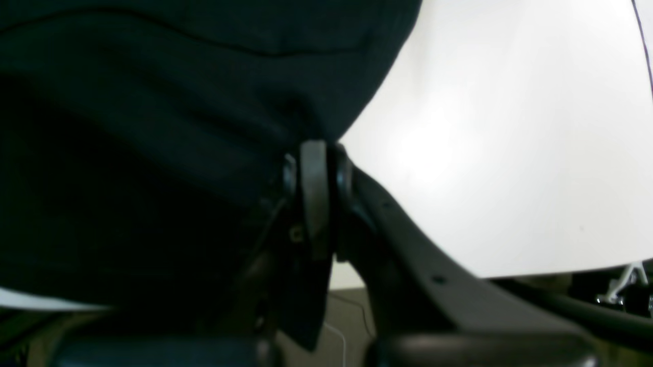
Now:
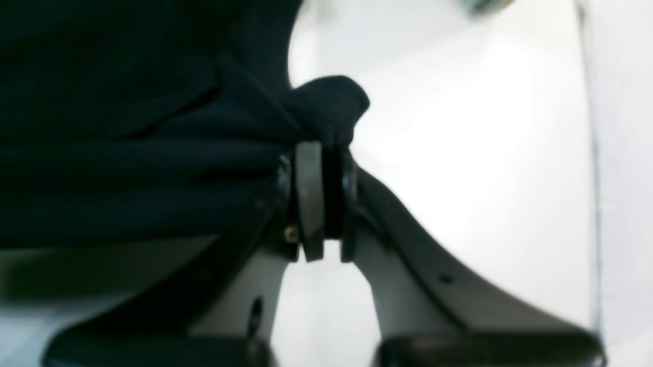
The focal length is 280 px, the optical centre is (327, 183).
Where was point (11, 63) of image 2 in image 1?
out of view
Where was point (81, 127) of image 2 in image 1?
out of view
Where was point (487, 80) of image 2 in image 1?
out of view
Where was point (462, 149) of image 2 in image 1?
out of view
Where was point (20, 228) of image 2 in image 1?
out of view
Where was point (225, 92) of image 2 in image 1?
out of view
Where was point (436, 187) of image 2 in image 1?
out of view
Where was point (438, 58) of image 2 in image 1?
out of view
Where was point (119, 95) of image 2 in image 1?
out of view
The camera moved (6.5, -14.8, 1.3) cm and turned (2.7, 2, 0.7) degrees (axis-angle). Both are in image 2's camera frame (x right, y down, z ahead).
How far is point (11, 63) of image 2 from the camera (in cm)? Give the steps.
Match in image 1: out of view, so can't triangulate
Estimated depth ≈ 12.5 cm
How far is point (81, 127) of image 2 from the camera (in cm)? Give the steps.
Match in image 1: out of view, so can't triangulate
Estimated depth ≈ 13.2 cm
